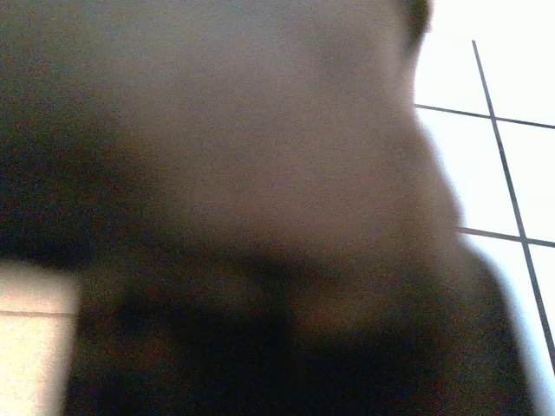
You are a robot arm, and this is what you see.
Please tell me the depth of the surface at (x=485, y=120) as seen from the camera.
Approximately 24.5 cm.
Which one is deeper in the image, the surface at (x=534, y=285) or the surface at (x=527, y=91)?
The surface at (x=527, y=91), by depth.
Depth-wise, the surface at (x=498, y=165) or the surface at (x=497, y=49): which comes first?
It's the surface at (x=498, y=165).
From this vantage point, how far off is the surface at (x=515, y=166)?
Estimated at 22.3 cm.
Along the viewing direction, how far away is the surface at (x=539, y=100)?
Around 25.9 cm.
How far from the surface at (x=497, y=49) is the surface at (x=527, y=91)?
5.3 cm
